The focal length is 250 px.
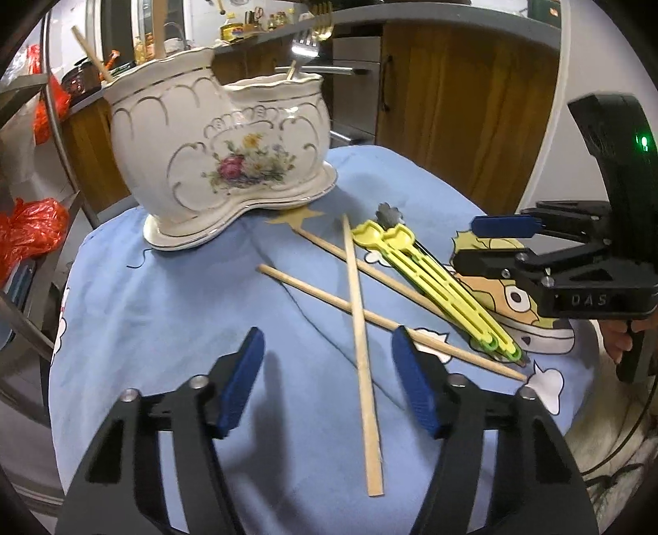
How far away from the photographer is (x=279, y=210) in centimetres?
22.1

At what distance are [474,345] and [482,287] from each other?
0.171 ft

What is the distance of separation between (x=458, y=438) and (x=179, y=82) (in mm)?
202

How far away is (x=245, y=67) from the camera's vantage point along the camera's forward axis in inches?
40.94

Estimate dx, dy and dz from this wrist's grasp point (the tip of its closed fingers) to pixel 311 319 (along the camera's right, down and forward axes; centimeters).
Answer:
(-0.8, -0.6, 1.6)

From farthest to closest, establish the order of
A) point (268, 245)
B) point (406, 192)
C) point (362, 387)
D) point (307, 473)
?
point (406, 192) → point (268, 245) → point (362, 387) → point (307, 473)

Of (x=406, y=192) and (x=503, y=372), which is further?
(x=406, y=192)

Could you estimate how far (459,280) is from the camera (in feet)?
0.550

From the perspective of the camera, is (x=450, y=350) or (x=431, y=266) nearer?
(x=450, y=350)

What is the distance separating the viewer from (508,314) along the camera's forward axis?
14.6 cm

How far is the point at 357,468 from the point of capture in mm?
90

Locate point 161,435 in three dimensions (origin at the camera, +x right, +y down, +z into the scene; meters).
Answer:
(-0.088, 0.088, 0.092)

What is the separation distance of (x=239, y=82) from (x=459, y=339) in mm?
258

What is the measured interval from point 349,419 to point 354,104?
734mm

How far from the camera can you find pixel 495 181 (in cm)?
37.8

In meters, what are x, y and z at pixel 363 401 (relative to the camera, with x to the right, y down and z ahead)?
(0.018, 0.063, 0.111)

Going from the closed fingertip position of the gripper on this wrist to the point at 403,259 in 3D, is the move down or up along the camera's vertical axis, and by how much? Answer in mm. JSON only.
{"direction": "up", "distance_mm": 42}

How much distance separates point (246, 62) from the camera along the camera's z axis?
39.85 inches

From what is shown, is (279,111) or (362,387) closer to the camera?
(362,387)

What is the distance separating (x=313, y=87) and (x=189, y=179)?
0.355 feet

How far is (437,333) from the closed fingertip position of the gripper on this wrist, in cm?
6.9

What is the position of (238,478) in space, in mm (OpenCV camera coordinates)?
(-41, 98, 84)

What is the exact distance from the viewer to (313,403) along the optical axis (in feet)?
0.372

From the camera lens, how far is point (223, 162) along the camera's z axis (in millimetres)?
151

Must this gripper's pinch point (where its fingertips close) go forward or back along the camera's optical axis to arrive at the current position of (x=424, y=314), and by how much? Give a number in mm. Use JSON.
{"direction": "forward", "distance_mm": 19}

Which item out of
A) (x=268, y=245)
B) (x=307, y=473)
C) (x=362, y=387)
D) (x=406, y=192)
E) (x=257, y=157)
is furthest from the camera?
(x=406, y=192)

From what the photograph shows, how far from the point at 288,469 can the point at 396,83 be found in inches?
26.00
